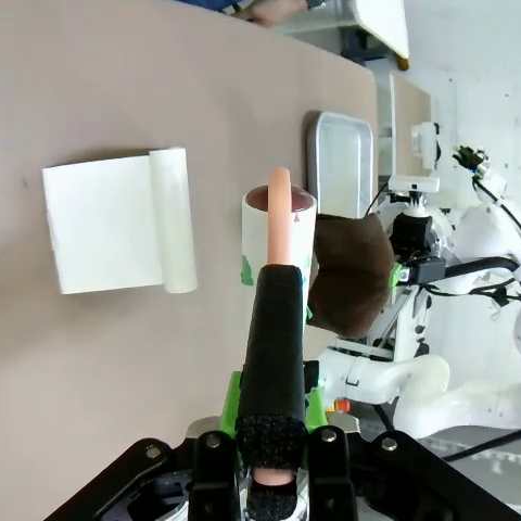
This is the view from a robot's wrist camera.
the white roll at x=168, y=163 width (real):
1in
